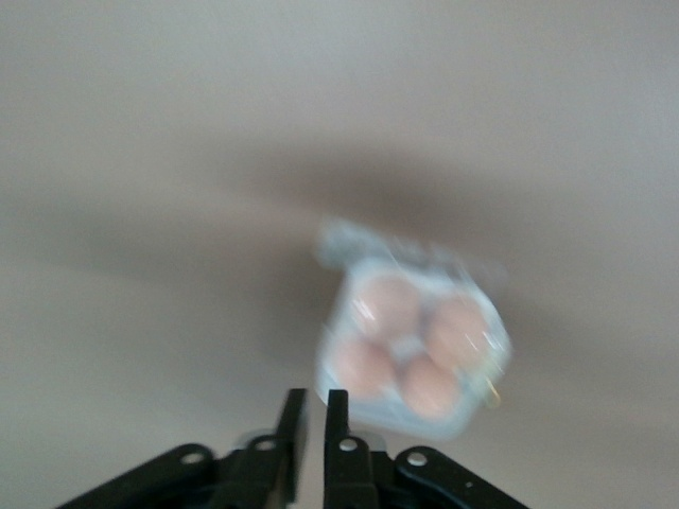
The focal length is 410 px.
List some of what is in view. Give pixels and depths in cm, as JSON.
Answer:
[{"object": "box", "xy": [414, 345], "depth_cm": 29.4}]

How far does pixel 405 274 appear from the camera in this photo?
11.60 inches

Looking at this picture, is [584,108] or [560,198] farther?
[560,198]

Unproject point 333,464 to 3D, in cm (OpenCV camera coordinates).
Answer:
(-0.2, 5.5, 10.9)

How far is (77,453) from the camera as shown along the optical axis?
0.36 meters

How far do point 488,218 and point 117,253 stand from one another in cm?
25.9

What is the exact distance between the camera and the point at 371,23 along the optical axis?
9.13 inches

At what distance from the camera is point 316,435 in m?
0.36

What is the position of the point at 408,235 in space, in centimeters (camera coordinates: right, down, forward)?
(4.6, -1.6, 28.6)

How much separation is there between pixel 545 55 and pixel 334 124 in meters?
0.13

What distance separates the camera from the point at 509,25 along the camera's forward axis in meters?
0.23

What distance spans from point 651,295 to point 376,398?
22.4cm

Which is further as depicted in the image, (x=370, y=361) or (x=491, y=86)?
(x=370, y=361)

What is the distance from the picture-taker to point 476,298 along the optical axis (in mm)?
302

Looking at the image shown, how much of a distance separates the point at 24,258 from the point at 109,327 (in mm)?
74

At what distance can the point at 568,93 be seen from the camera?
0.824 ft

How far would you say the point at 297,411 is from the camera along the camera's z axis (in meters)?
0.14

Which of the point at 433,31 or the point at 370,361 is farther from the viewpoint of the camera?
the point at 370,361
